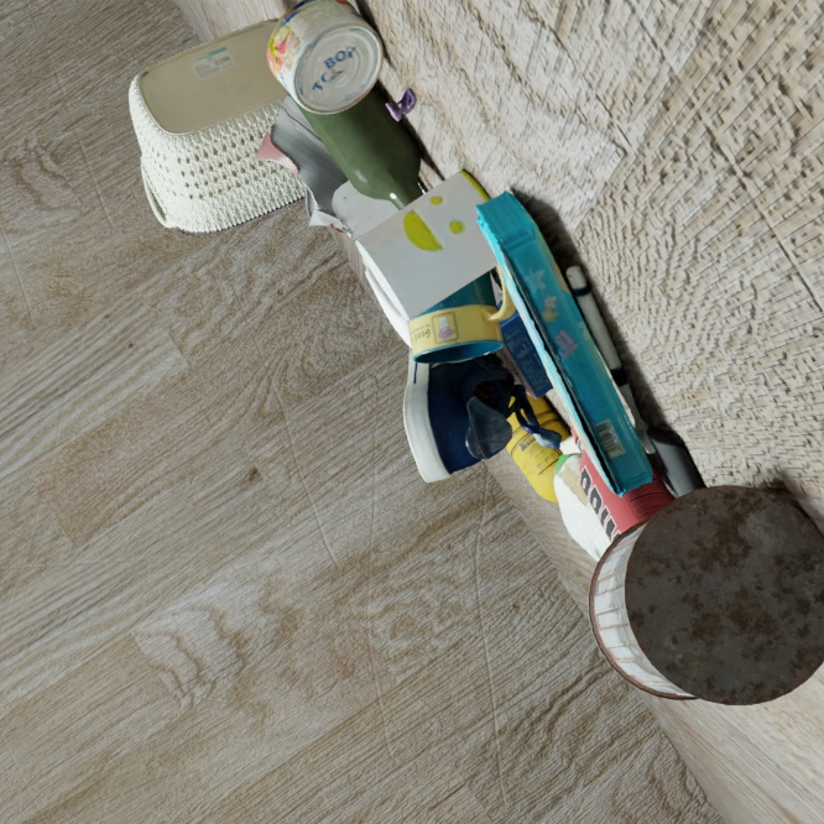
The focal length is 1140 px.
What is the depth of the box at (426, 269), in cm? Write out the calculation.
Edge pixels: (340, 187), (410, 346)
True size ≈ 17.1 cm
Size in the image = sqrt((410 - 340)^2 + (346 - 187)^2) = 174 px
Depth = focal length * true size / size in the image = 1140 * 17.1 / 174 = 112.0 cm
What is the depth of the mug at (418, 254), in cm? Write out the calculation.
Edge pixels: (370, 270), (487, 197)
True size ≈ 11.4 cm
Size in the image = sqrt((487 - 370)^2 + (270 - 197)^2) = 138 px
Depth = focal length * true size / size in the image = 1140 * 11.4 / 138 = 94.2 cm
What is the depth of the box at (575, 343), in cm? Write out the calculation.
Edge pixels: (494, 198), (633, 489)
True size ≈ 23.5 cm
Size in the image = sqrt((633 - 494)^2 + (489 - 198)^2) = 322 px
Depth = focal length * true size / size in the image = 1140 * 23.5 / 322 = 83.2 cm
